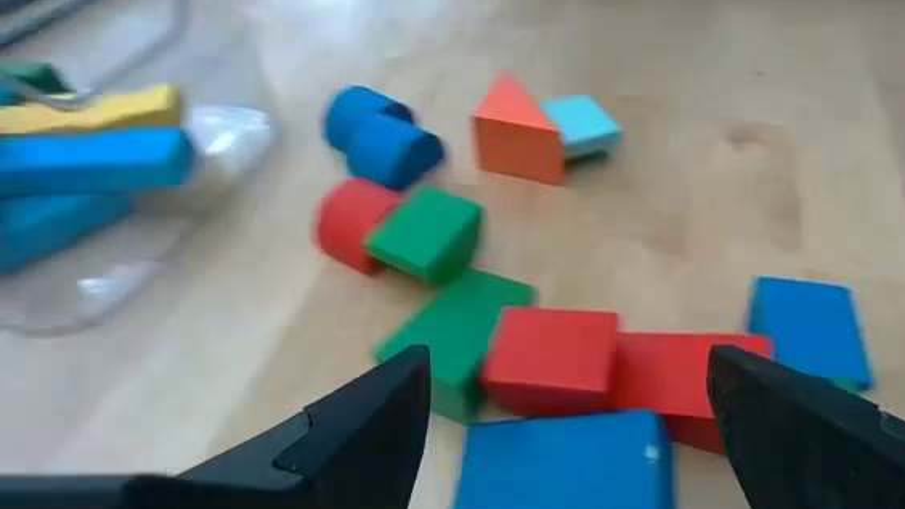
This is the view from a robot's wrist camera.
Operator: How do I reposition the tool tip sideways and up or down so it's aimed at the flat blue block at pixel (570, 476)?
Robot: 0.2 inches right; 1.5 inches down
Operator: How far forward until the jaws are level with the flat blue block at pixel (570, 476)?
Robot: approximately 0.6 inches
